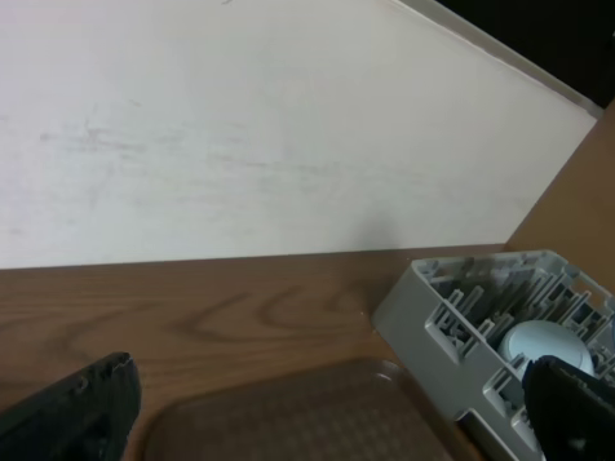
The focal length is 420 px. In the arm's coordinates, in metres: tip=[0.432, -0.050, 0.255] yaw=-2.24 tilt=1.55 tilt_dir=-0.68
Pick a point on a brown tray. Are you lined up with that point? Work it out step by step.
Brown tray: pixel (345, 411)
Spot straight below the gripper: below the image
Error right in the image ≈ 0.130 m
Error up in the image ≈ 0.226 m
Image right, in the arm's axes = (cos(yaw), sin(yaw)) = (cos(-2.24), sin(-2.24)) = (-0.620, -0.784)
Image up, in the arm's axes = (-sin(yaw), cos(yaw)) = (0.784, -0.620)
Move = error right · image right + error up · image up = 0.130 · (-0.620, -0.784) + 0.226 · (0.784, -0.620) = (0.097, -0.242) m
Target = tip + move = (0.432, -0.050) + (0.097, -0.242) = (0.529, -0.292) m
Length of the move = √(0.097² + (-0.242)²) = 0.261 m
Lined up (within 0.02 m)? 0.261 ≥ 0.02, so no
